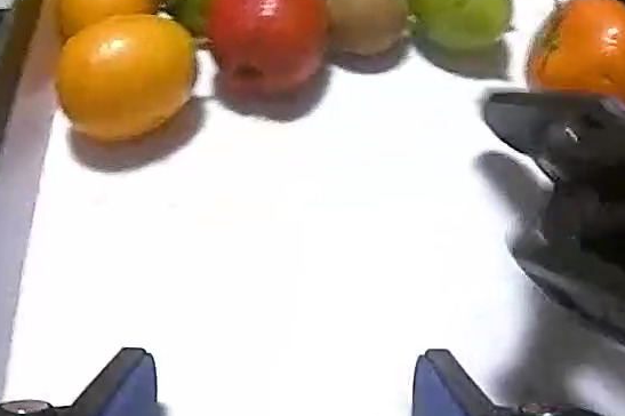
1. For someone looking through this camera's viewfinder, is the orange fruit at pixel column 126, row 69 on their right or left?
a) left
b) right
a
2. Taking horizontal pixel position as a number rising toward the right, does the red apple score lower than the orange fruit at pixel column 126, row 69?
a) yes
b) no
b
